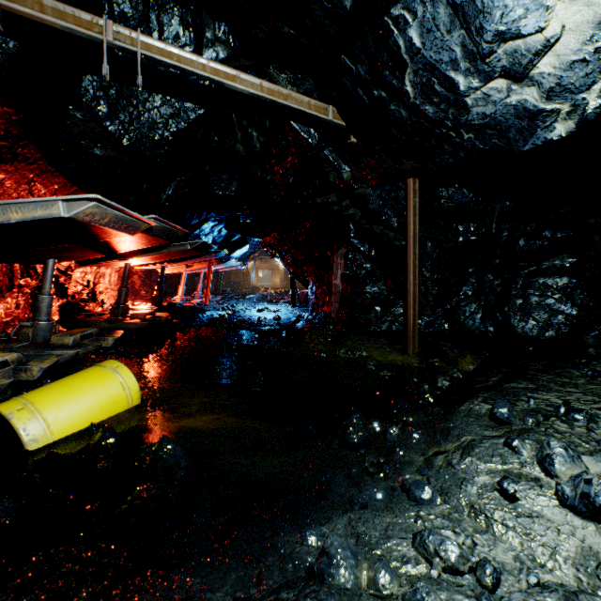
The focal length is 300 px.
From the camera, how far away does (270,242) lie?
11.5m

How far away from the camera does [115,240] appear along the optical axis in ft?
16.5

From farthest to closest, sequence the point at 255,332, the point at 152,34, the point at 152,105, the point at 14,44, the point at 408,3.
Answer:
the point at 255,332 > the point at 152,105 > the point at 152,34 > the point at 14,44 > the point at 408,3

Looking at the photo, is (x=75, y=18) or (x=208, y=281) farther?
(x=208, y=281)

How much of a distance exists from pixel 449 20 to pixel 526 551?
3.79m

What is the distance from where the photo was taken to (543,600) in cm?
139

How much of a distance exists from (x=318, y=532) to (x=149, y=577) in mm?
929

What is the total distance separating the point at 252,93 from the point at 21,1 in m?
2.40

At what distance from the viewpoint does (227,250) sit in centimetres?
1262

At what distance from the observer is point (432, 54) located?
9.10 ft

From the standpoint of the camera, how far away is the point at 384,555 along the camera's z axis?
167cm

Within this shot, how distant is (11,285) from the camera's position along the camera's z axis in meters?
6.83

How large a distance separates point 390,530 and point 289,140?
6183 millimetres

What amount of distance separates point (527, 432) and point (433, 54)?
3490 mm

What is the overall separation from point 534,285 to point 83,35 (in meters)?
8.85

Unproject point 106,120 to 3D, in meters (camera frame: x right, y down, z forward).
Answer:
(-3.88, -3.60, 6.02)

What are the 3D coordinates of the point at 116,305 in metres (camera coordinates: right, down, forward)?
(-4.89, 0.14, 8.00)

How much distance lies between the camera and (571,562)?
1.59 meters

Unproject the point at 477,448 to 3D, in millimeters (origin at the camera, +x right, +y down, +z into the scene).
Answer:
(1476, 1233, 2506)

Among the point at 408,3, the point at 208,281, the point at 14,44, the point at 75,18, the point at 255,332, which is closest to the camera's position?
the point at 408,3

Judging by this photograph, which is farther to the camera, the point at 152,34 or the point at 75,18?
the point at 152,34

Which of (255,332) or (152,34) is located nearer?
(152,34)

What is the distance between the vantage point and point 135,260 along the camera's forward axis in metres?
7.79
